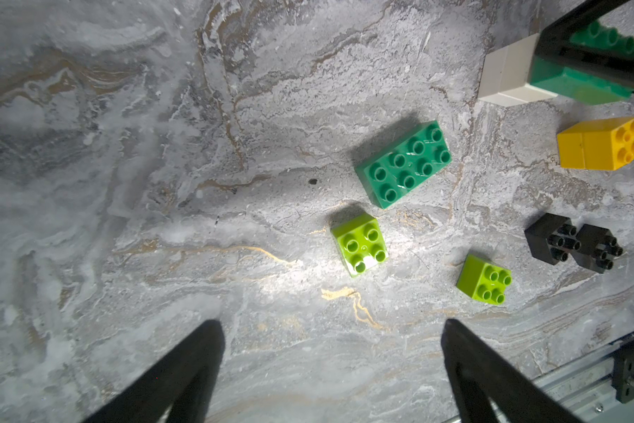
Based on the image, should the gripper go left or right to retreat from the dark-green rectangular plastic brick at (414,157)?
left
Can you tell me which way the gripper should slide sideways to line up with the lime brick at (484,279)?
right
can you tell me if the lime brick at (484,279) is down or up from the dark-green rectangular plastic brick at (414,157) in the picture?
down
